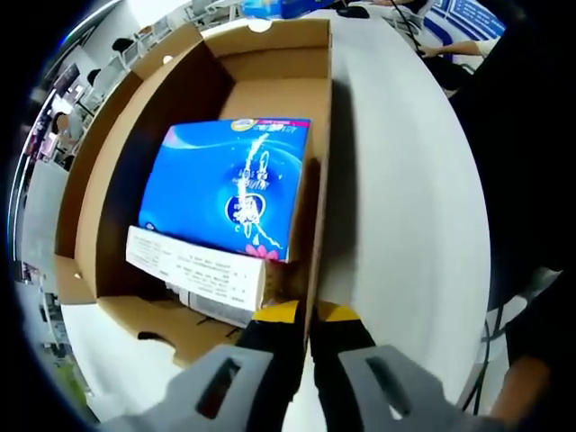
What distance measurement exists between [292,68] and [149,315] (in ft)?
0.956

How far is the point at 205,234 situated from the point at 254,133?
0.236ft

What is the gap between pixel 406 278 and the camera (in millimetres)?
145

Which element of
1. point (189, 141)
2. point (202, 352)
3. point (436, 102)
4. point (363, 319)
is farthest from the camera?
point (436, 102)

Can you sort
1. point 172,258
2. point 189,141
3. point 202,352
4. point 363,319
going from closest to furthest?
1. point 202,352
2. point 172,258
3. point 189,141
4. point 363,319

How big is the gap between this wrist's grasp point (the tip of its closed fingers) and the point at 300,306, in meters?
0.025

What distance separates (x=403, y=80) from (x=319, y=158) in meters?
0.212

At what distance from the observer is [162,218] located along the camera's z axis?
0.358ft

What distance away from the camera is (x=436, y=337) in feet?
0.419

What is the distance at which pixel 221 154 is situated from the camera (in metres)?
0.113

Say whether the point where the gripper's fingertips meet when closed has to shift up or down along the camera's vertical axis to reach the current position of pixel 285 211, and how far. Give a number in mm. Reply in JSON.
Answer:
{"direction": "up", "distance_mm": 55}

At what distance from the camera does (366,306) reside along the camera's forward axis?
0.470ft

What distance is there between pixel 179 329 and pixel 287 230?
0.310 ft

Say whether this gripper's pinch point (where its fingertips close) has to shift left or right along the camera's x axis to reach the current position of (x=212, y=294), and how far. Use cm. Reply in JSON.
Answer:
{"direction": "left", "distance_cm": 4.4}

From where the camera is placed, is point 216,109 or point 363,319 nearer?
point 363,319

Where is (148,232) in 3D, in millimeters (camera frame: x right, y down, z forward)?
(-104, 9, 99)

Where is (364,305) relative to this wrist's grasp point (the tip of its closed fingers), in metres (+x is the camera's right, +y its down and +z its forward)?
(0.057, 0.023, 0.019)

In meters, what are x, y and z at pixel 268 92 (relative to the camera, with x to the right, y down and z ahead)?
(-0.040, -0.160, 0.199)

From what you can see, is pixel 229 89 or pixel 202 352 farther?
pixel 229 89

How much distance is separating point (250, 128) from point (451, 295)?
0.770 feet

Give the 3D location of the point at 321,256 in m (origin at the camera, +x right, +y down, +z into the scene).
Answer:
(0.018, 0.030, 0.156)

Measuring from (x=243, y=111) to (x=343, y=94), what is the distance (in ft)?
0.405

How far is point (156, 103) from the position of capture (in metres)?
0.114

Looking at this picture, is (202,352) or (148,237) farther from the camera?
(148,237)

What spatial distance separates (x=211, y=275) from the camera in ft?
0.297

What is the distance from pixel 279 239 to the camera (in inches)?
3.99

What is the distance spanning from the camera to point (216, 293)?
89mm
